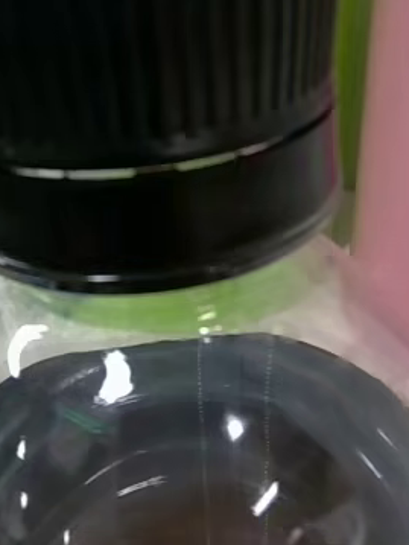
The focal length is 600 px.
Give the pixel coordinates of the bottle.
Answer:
(175, 428)

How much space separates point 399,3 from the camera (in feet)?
0.703

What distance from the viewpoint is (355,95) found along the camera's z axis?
281 mm

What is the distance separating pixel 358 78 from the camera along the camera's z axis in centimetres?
27.7

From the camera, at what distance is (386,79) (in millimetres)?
230

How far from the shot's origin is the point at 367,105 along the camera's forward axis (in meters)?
0.249

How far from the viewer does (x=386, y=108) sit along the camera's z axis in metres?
0.234

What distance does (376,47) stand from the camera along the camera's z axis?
0.233 meters
